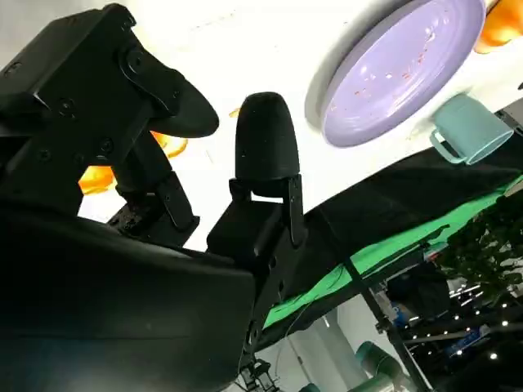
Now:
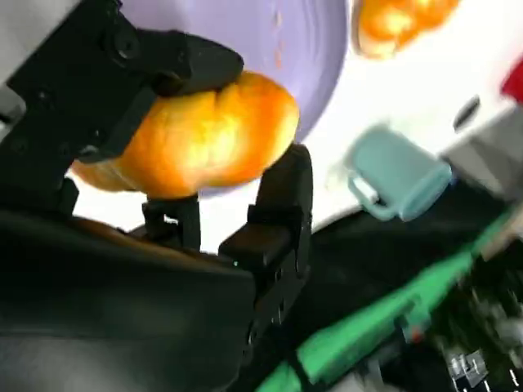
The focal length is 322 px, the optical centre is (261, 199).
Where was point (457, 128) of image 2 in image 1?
[520, 90]
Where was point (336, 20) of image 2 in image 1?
[469, 37]
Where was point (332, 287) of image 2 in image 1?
[381, 211]
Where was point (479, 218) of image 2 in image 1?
[517, 164]
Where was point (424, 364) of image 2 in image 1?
[428, 285]
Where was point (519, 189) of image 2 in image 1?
out of view
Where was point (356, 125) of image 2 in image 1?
[447, 94]
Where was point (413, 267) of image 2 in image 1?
[451, 201]
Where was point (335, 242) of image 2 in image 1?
[386, 175]
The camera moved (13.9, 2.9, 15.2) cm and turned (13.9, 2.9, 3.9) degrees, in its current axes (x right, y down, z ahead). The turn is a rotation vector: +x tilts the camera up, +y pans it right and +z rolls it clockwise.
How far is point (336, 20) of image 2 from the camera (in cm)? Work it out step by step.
In image 1: (469, 37)
Lens distortion: small
With the camera's turn undone = (469, 37) rotated by (-13.9, -2.9, -3.9) degrees = (422, 118)
Disparity in y = 118 - 20 = 98 px
Pixels from centre = 118 - 199 = -81 px
Depth = (focal length * move down - pixels from centre * move ahead) / disparity = (322 * 2.9 - (-81) * 15.2) / 98 = (933.8 - (-1231.2)) / 98 = 2165 / 98 = 22.1 cm
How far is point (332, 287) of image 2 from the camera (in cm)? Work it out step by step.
In image 1: (381, 211)
Lens distortion: small
With the camera's turn undone = (381, 211) rotated by (-13.9, -2.9, -3.9) degrees = (370, 283)
Disparity in x = 370 - 332 = 38 px
Pixels from centre = 370 - 261 = 109 px
Depth = (focal length * move right - pixels from centre * move ahead) / disparity = (322 * 13.9 - 109 * 15.2) / 38 = (4475.8 - 1656.8) / 38 = 2819 / 38 = 74.2 cm
